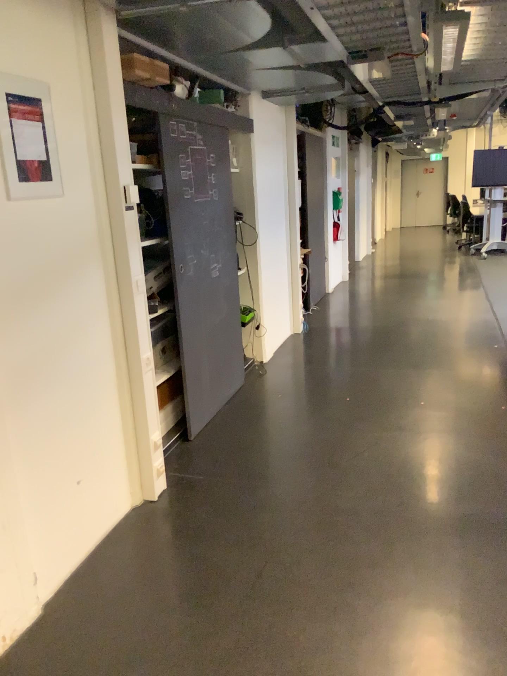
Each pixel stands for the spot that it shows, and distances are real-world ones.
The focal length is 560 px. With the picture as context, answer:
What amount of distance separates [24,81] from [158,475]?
1846 millimetres

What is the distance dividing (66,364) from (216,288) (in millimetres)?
1752

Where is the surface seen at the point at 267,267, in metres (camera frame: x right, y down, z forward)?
(0.11, -0.60, 4.86)

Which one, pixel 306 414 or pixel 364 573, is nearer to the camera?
pixel 364 573

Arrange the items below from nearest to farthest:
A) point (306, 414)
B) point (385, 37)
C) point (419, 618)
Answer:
point (419, 618)
point (385, 37)
point (306, 414)

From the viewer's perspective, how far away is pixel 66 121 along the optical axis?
220cm

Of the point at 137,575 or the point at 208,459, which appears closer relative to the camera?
the point at 137,575

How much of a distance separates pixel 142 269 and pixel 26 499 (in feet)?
5.43

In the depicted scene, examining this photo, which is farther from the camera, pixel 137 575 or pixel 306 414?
pixel 306 414

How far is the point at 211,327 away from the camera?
3.78 meters

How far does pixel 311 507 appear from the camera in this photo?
8.73ft

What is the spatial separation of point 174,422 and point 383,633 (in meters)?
1.79

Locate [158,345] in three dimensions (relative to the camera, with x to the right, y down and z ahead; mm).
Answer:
(-569, 59, 3318)

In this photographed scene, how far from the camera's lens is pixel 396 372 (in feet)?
14.6

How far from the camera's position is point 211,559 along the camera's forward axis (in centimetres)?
232

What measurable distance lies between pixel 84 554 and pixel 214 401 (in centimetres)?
162

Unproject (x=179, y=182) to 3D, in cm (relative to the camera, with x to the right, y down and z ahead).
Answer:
(-44, -90, 326)

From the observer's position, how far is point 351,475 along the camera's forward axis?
2.93m

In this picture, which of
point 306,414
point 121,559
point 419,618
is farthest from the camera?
point 306,414

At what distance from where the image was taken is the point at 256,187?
4652 mm

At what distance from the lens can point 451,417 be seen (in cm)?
356

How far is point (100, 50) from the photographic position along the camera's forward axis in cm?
233

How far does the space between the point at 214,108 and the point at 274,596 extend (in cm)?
298
